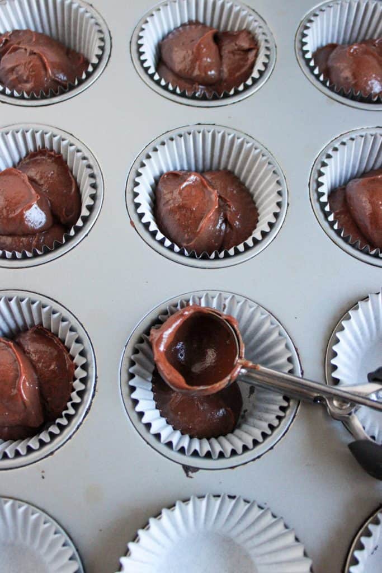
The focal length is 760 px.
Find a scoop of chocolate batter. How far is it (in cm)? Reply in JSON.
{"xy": [204, 210], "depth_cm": 32.9}
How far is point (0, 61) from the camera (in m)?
0.366
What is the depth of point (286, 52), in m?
0.363
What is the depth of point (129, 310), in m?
0.309
